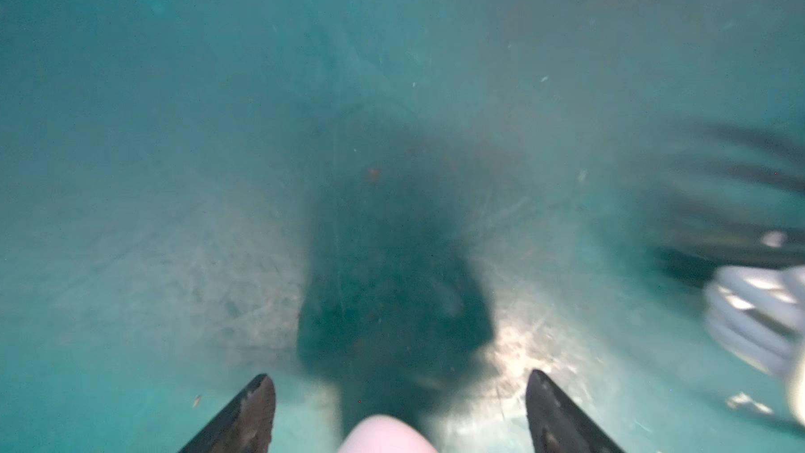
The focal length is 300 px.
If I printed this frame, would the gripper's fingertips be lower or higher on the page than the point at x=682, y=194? lower
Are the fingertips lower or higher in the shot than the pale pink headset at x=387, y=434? higher
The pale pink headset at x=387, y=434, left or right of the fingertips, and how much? 0.4 cm left
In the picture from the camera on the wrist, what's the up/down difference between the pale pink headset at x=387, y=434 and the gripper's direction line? 3.1 cm down
